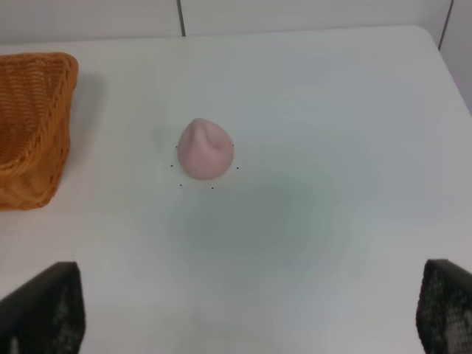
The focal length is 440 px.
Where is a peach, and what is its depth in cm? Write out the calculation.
Location: (205, 150)
Edges: (183, 132), (226, 170)
Size in pixels = √((226 - 183)² + (170 - 132)²) = 57 px
Actual size ≈ 6.5 cm
Depth = focal length × actual size / size in pixels = 440 × 6.5 / 57 = 50.2 cm
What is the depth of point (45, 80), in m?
0.537
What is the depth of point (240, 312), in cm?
39.1
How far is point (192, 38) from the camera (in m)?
0.699
